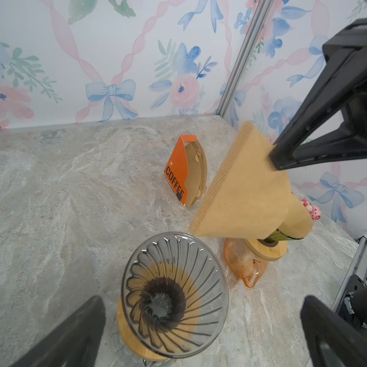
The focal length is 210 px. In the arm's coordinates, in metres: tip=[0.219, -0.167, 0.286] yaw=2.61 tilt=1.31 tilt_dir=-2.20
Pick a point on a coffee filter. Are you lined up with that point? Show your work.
Coffee filter: pixel (246, 196)
Going straight down, the gripper lands at: (157, 359)
Offset right in the picture ≈ 0.045 m
Offset up in the picture ≈ 0.090 m
Picture right, in the arm's axes = (cos(yaw), sin(yaw)) = (cos(2.61), sin(2.61)) = (-0.862, 0.507)
Picture up, in the arm's axes = (-sin(yaw), cos(yaw)) = (-0.507, -0.862)
Move = offset right * picture right + offset up * picture up = 0.045 * (-0.862, 0.507) + 0.090 * (-0.507, -0.862) = (-0.084, -0.055) m
Goal = tip + move = (0.219, -0.167) + (-0.084, -0.055) = (0.135, -0.222) m
Distance to move = sqrt((-0.084)^2 + (-0.055)^2) = 0.100 m
Lined up (within 0.02 m)? 0.100 >= 0.02, so no
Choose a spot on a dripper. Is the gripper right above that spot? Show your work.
Dripper: pixel (174, 292)
Going straight down, the gripper lands at: (157, 359)
Offset right in the picture ≈ 0.022 m
Offset up in the picture ≈ 0.075 m
Picture right, in the arm's axes = (cos(yaw), sin(yaw)) = (cos(2.61), sin(2.61)) = (-0.862, 0.507)
Picture up, in the arm's axes = (-sin(yaw), cos(yaw)) = (-0.507, -0.862)
Move = offset right * picture right + offset up * picture up = 0.022 * (-0.862, 0.507) + 0.075 * (-0.507, -0.862) = (-0.057, -0.053) m
Goal = tip + move = (0.219, -0.167) + (-0.057, -0.053) = (0.162, -0.220) m
Distance to move = sqrt((-0.057)^2 + (-0.053)^2) = 0.078 m
Lined up (within 0.02 m)? 0.078 >= 0.02, so no
